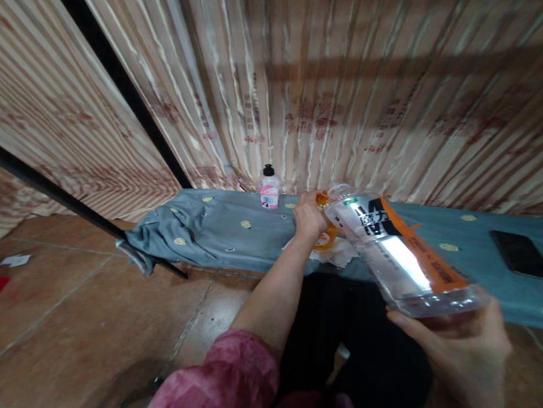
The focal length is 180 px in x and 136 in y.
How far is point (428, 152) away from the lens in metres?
0.761

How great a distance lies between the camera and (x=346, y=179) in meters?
0.915

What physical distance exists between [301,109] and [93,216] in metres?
0.833

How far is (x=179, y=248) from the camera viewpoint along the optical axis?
19.11 inches

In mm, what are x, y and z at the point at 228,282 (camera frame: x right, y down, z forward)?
(-195, 479, 812)

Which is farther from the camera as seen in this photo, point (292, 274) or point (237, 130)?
point (237, 130)

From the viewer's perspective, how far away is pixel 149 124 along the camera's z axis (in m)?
0.531

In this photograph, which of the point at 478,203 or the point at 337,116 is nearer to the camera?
the point at 337,116

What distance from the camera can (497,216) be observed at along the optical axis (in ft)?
1.864

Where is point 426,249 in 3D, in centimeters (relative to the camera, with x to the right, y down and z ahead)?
(15.9, 6.2, 18.2)

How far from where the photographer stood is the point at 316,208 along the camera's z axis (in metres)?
0.333

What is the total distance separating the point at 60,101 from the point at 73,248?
1057mm

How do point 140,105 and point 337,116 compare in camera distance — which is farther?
point 337,116

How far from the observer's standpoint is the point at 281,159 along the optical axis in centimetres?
96.3

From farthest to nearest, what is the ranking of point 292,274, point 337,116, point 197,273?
point 197,273 > point 337,116 > point 292,274

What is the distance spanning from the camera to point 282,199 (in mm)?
616

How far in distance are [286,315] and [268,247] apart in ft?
0.831

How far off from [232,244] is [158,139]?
1.575 feet

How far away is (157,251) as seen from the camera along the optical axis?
49.3cm

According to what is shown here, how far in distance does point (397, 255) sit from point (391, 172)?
887mm

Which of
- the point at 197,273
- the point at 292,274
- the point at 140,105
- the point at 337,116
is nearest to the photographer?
the point at 292,274

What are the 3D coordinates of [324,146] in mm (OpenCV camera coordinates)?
(244, -352, 849)

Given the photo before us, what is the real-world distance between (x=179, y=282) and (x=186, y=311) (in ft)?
0.573
